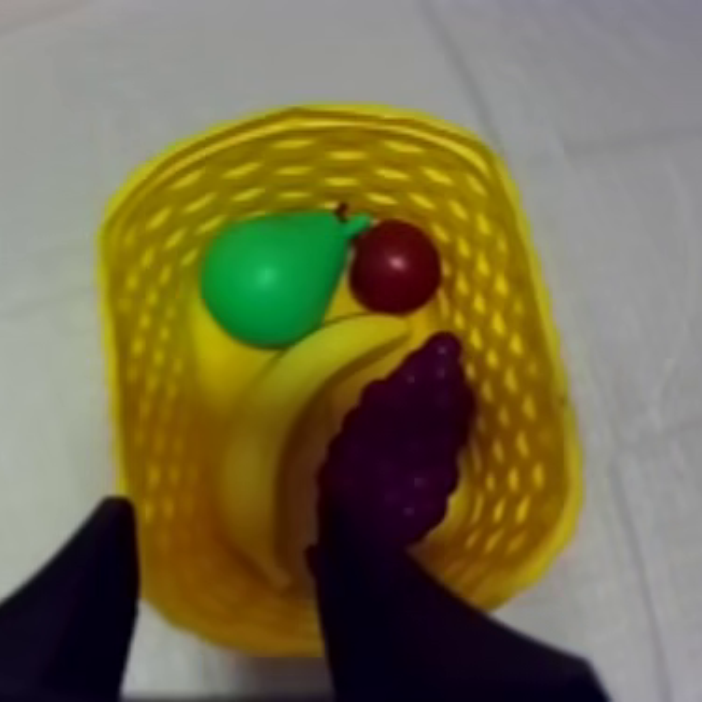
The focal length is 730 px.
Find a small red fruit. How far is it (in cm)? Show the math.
Pixel: (393, 266)
Endpoints: (395, 221), (395, 314)
Size in pixels = 314 − 221 = 93 px
True size ≈ 4.6 cm
Distance from the camera = focal length × true size / size in pixels = 730 × 4.6 / 93 = 36.1 cm
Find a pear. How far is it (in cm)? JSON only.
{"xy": [267, 277], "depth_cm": 33.2}
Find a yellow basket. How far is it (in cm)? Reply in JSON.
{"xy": [150, 374], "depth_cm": 31.0}
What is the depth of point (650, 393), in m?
0.362
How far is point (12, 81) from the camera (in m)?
0.432
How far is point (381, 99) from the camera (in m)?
0.411
